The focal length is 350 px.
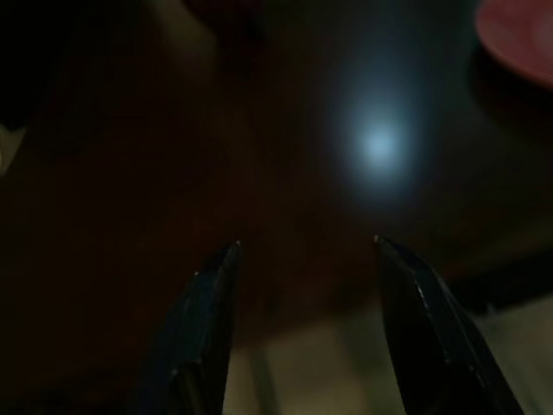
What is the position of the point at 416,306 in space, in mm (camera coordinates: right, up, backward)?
(30, -22, -77)

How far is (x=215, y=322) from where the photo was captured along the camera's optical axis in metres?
0.074

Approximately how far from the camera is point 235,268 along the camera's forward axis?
0.328ft

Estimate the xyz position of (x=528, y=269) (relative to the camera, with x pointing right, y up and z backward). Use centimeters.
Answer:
(12.8, -3.4, -18.1)

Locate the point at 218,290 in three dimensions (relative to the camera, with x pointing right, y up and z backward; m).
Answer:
(-0.014, -0.020, -0.081)

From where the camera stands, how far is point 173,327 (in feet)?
0.238

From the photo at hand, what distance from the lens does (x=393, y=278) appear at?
0.093m

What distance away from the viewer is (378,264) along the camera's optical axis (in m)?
0.106

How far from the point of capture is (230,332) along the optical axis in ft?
0.309

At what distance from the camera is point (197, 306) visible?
77mm

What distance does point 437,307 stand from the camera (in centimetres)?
7.3

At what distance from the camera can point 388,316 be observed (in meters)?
0.097
